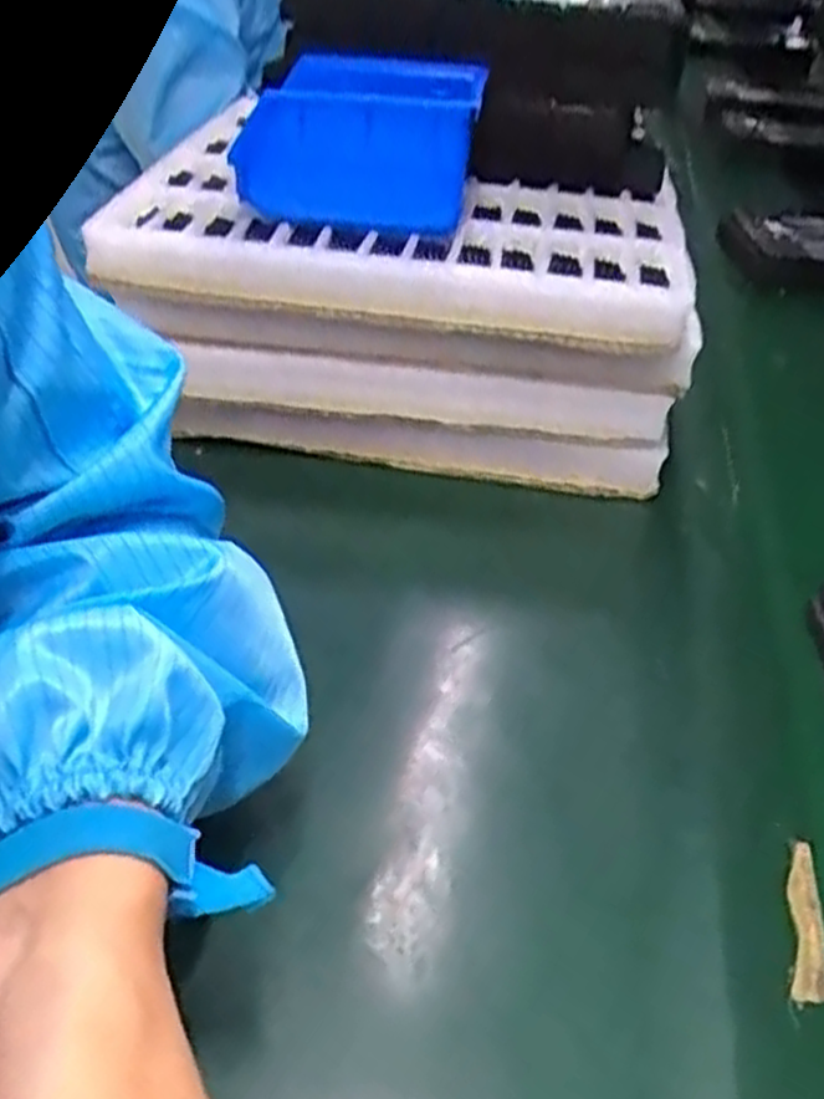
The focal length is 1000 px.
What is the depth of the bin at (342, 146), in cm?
55.9
